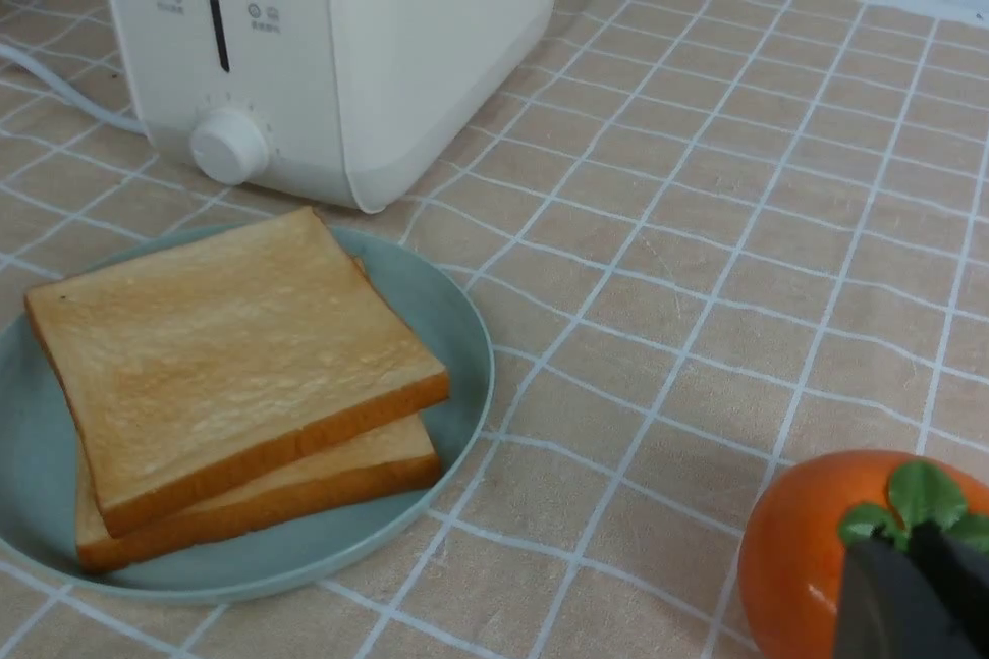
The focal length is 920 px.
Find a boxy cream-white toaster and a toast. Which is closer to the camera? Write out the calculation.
Boxy cream-white toaster: at (304, 95), depth ≈ 37.9 cm
Toast: at (231, 352), depth ≈ 32.5 cm
Comparison: 32.5 < 37.9
Answer: toast
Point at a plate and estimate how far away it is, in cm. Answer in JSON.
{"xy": [14, 429], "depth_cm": 33.5}
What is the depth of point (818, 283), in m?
0.420
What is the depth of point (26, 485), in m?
0.320
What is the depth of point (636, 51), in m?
0.580
